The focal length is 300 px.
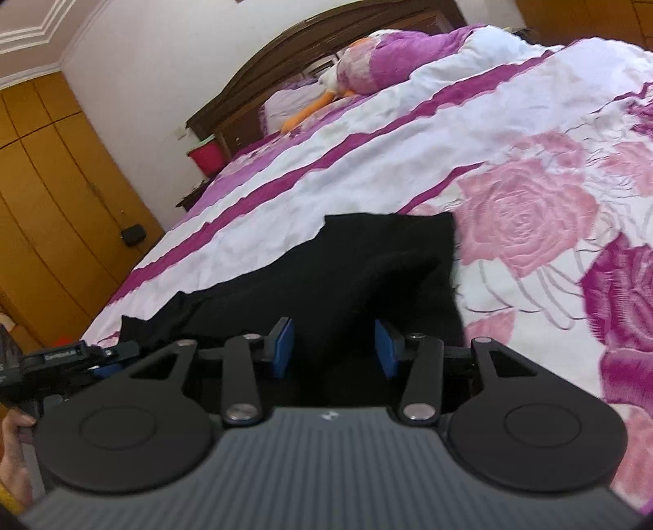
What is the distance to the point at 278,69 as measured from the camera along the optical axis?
1794 millimetres

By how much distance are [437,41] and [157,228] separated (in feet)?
9.027

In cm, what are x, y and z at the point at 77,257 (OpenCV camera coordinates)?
(-190.9, 4.9, 168.7)

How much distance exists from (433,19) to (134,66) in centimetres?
233.4

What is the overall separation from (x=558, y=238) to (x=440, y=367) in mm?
134

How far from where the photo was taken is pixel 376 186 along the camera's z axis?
1.081ft

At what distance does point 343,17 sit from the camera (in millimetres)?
1574

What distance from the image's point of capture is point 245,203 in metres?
0.642

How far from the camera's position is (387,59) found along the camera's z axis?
83.2 centimetres

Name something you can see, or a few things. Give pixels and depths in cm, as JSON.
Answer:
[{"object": "dark wooden headboard", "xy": [326, 36], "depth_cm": 166.0}]

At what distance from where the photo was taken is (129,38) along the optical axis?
1627 mm

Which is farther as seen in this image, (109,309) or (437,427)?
(109,309)

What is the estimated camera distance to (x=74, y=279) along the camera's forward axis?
1.611m

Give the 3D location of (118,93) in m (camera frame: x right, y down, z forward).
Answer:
(-1.872, -1.393, 1.912)

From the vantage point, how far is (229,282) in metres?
0.348

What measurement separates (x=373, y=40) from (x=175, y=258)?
3.127 ft

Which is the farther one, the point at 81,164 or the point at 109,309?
the point at 81,164

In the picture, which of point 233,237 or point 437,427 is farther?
point 233,237
